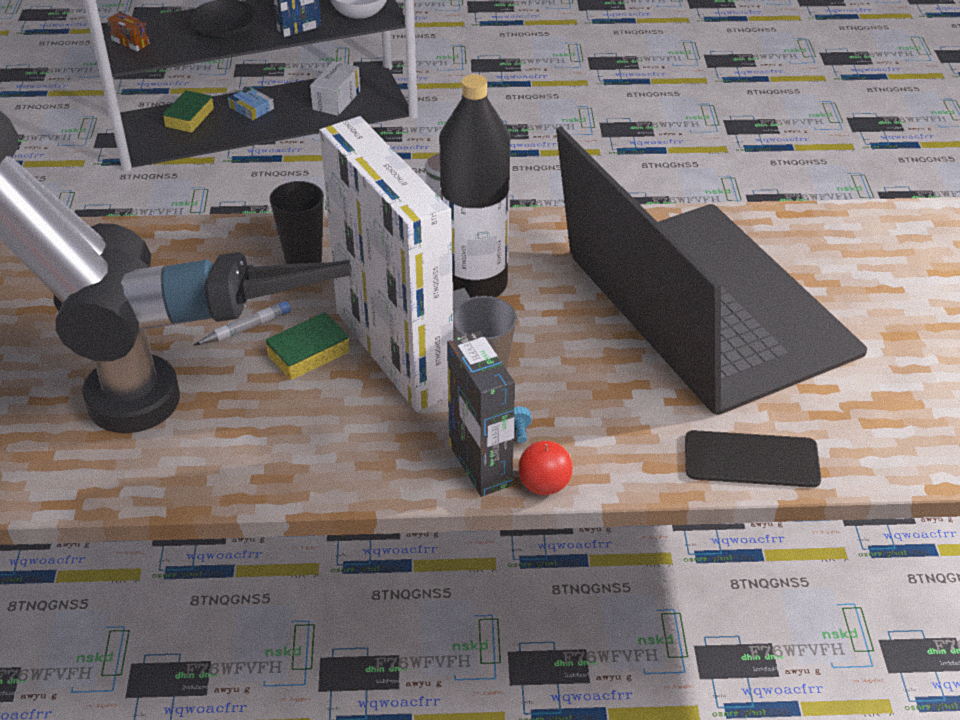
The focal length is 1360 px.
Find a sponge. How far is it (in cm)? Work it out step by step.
Position in the image: (307, 345)
Endpoints: (273, 361), (341, 329)
Apparent size = √((341 - 273)² + (361 - 329)²) = 75 px
Actual size ≈ 9.4 cm
Depth = focal length × actual size / apparent size = 1360 × 9.4 / 75 = 170.5 cm
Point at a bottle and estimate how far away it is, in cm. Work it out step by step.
Position in the image: (477, 190)
Endpoints: (440, 186), (509, 186)
Apparent size = 509 - 440 = 69 px
Actual size ≈ 8.6 cm
Depth = focal length × actual size / apparent size = 1360 × 8.6 / 69 = 169.5 cm
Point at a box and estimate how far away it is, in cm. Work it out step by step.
Position in the image: (481, 413)
Endpoints: (479, 331), (483, 495)
Apparent size = √((483 - 479)² + (495 - 331)²) = 164 px
Actual size ≈ 19.1 cm
Depth = focal length × actual size / apparent size = 1360 × 19.1 / 164 = 158.4 cm
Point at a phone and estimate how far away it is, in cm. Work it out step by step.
Position in the image: (752, 458)
Endpoints: (685, 454), (819, 463)
Apparent size = √((819 - 685)² + (463 - 454)²) = 134 px
Actual size ≈ 15.6 cm
Depth = focal length × actual size / apparent size = 1360 × 15.6 / 134 = 158.3 cm
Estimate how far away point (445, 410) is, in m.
1.66
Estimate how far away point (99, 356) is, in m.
1.49
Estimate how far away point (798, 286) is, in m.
1.80
